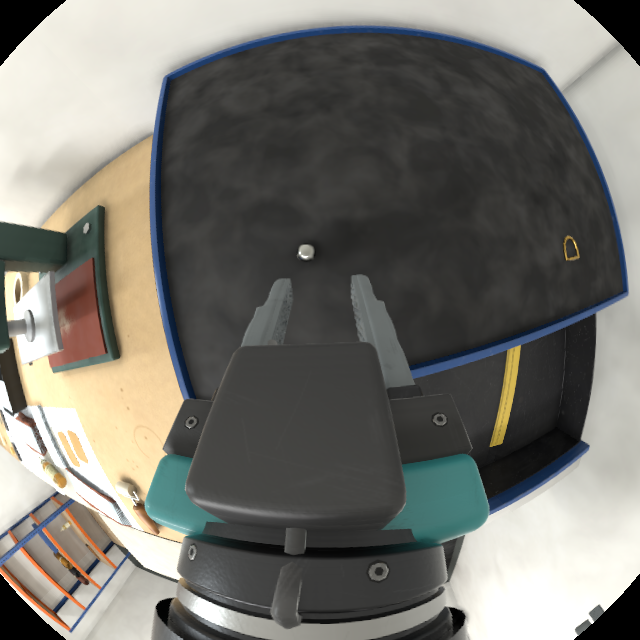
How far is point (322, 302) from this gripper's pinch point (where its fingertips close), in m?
0.04

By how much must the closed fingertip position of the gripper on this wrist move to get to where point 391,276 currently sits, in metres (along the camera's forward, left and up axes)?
(0.034, -0.060, 0.015)

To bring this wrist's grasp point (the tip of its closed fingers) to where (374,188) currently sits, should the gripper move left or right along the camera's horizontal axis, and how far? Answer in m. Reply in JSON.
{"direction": "right", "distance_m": 0.048}

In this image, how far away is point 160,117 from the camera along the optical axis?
0.603ft

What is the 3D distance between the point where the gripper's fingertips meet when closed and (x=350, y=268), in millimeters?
48

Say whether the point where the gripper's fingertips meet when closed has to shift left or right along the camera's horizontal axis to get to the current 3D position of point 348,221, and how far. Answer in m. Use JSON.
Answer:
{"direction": "right", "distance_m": 0.023}

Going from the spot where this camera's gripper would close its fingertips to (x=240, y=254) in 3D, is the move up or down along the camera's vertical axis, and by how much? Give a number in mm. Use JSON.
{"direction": "up", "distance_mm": 36}

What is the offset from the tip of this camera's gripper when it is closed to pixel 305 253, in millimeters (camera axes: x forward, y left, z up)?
(27, 13, 32)

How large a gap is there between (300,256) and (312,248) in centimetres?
1.2

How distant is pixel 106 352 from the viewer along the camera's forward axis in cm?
30.3

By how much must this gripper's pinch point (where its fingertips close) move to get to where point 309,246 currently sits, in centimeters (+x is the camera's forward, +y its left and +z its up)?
(2.7, 1.0, 3.8)

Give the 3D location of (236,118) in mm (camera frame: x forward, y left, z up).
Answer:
(191, 90, 216)

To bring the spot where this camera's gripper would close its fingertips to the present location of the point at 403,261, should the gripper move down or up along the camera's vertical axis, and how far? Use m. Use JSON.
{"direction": "up", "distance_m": 0.028}

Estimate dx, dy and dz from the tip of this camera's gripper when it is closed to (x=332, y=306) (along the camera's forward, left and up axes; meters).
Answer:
(0.038, -0.009, -0.011)

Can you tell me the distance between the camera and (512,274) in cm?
19.5

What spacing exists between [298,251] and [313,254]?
0.01 metres

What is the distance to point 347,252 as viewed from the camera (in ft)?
0.66

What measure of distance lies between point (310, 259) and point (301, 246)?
0.52 inches

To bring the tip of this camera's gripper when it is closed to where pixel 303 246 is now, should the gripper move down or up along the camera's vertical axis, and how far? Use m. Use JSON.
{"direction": "up", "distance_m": 0.038}

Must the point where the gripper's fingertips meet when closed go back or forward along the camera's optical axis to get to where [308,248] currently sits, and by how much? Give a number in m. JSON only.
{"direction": "forward", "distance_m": 0.026}
